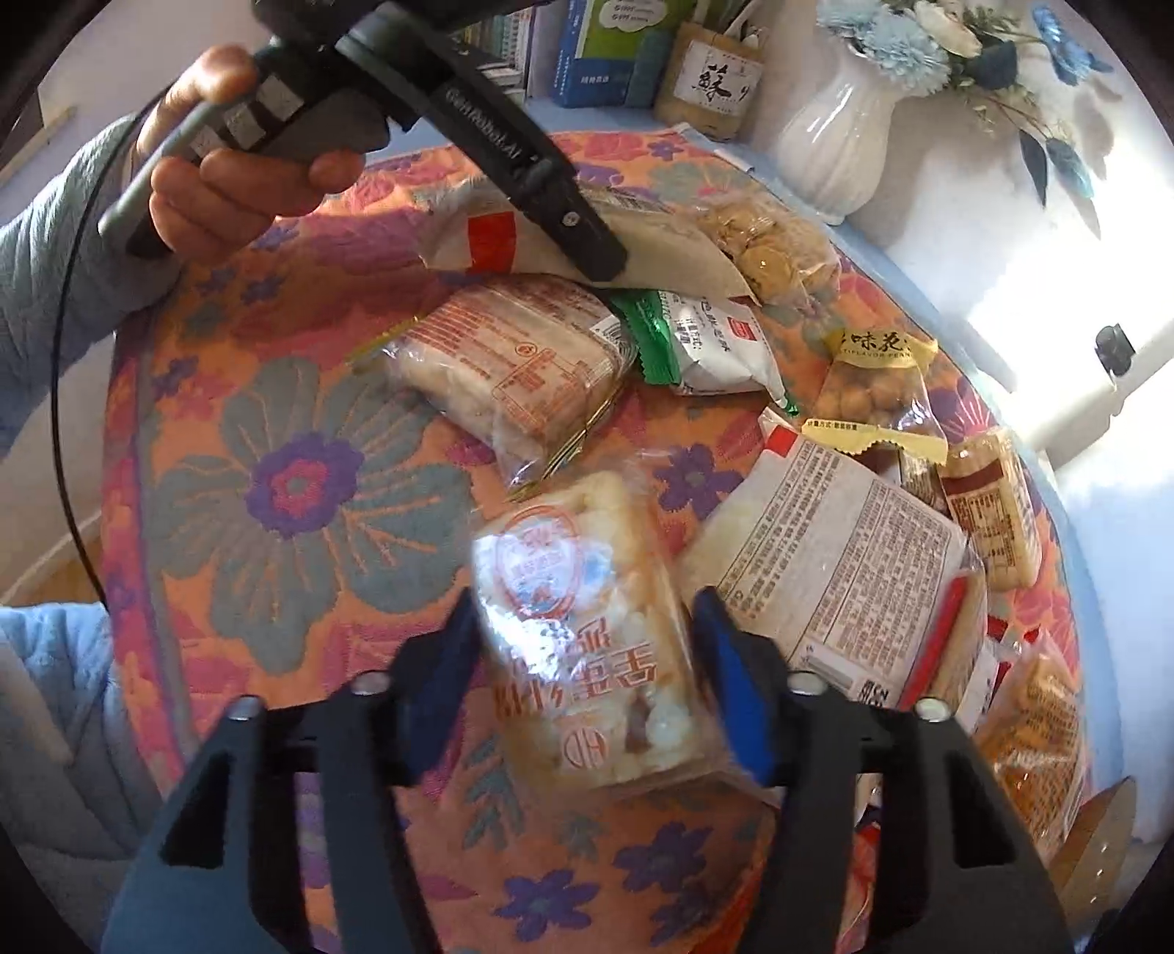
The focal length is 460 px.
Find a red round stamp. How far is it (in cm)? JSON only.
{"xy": [539, 563], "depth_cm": 10.4}
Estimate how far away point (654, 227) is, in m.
0.16
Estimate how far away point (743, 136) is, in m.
0.36
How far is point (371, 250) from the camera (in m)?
0.18
